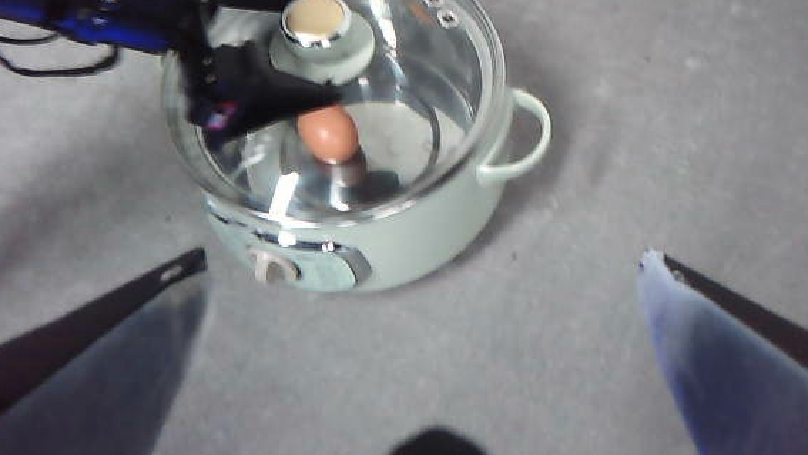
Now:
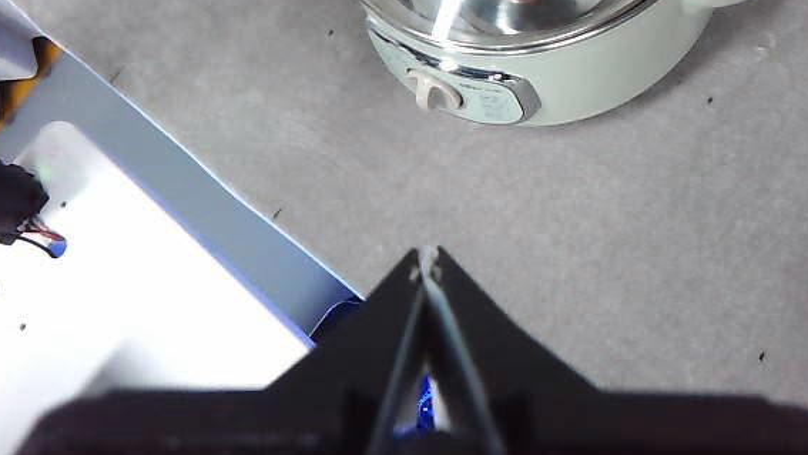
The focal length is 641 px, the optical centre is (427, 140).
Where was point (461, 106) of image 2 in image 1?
[298, 277]
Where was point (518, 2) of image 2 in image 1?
[344, 184]
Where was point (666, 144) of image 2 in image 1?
[483, 298]
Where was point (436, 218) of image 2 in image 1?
[278, 395]
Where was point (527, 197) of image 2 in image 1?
[367, 362]
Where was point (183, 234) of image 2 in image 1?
out of view
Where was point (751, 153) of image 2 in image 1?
[552, 299]
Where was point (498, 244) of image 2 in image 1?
[341, 413]
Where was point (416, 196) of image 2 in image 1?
[258, 374]
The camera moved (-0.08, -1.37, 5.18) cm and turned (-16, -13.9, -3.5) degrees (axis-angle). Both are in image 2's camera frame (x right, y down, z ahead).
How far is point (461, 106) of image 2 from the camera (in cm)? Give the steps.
Same point in image 1: (298, 277)
Lens distortion: small
Corrected for the turn = (298, 277) rotated by (16, 13.9, 3.5) degrees = (455, 91)
Parallax in y = 91 − 106 = -15 px
Pixels from centre = 91 − 140 = -49 px
Depth = (focal length × move down − pixels from centre × move ahead) / parallax = (641 × (-1.37) − (-49) × 5.18) / (-15) = (-878.17 − (-253.82)) / (-15) = -624.35 / (-15) = 41.6 cm
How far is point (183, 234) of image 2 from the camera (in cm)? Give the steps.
Same point in image 1: out of view, so can't triangulate
Depth by eye ≈ 51.5 cm
